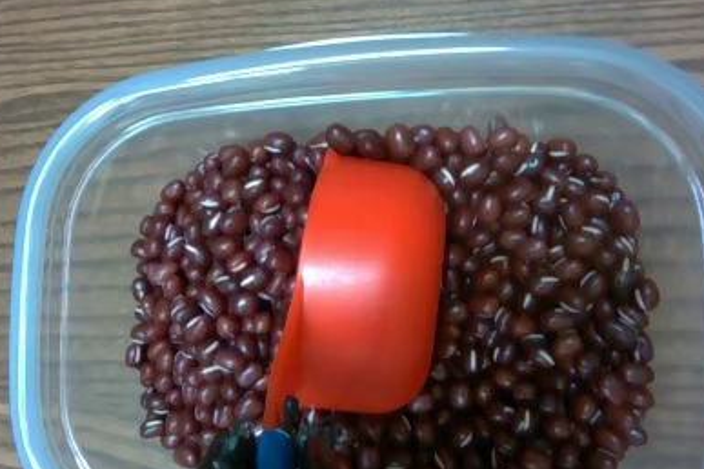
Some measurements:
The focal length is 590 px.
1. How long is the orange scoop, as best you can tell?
57 mm
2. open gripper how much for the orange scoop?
32 mm
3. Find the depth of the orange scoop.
128 mm
